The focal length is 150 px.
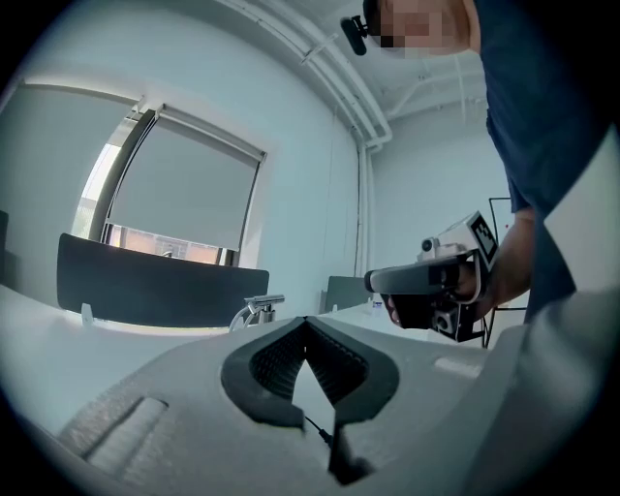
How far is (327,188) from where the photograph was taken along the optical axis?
114.7 cm

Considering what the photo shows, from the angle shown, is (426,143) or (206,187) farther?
(426,143)

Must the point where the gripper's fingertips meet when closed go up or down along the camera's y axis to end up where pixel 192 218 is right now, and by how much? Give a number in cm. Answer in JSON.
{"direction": "up", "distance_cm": 19.3}

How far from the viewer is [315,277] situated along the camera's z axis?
1.00 meters

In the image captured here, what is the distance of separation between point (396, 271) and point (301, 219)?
83.7cm

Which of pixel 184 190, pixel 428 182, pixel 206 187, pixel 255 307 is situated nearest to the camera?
pixel 255 307

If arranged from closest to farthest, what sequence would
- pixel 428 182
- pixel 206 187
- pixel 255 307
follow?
pixel 255 307, pixel 206 187, pixel 428 182

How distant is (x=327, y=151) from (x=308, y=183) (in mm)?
487

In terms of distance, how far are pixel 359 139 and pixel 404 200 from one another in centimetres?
100.2

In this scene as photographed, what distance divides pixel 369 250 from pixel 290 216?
3.261 feet

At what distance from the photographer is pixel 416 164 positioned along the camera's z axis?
1.37m

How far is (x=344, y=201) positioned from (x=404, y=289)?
130.6cm

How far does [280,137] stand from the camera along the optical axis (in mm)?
827

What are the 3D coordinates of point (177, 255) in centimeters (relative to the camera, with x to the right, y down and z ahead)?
(-85.2, 6.1, 75.9)

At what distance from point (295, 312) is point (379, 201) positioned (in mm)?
1522

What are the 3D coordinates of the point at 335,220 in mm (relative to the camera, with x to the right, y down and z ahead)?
(221, -215, 1203)

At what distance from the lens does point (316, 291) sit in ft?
3.30

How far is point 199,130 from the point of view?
57.9 centimetres

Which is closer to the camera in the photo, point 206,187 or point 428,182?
point 206,187

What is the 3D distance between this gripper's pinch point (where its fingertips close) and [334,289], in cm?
87.3

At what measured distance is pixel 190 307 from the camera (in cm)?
39.7

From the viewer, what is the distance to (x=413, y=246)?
1303 mm

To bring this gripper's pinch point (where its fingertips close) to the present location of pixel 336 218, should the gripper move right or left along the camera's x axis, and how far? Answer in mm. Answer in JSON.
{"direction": "right", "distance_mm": 223}

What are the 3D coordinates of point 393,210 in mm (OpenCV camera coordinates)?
(953, -398, 1491)

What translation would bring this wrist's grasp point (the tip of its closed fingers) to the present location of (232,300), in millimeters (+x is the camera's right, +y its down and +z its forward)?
(-301, 159, 397)

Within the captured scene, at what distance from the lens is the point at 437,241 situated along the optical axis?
0.17 meters

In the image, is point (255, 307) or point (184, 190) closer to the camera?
point (255, 307)
